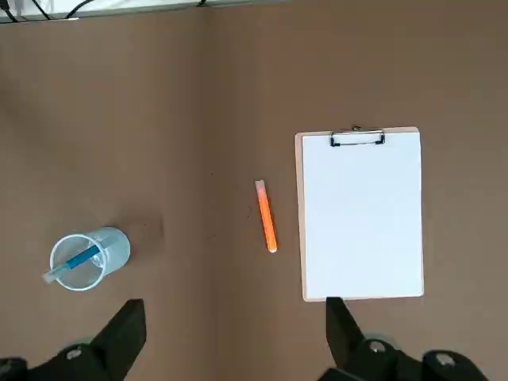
| the orange pencil near column 266, row 226 from gripper fingertips | 40cm |
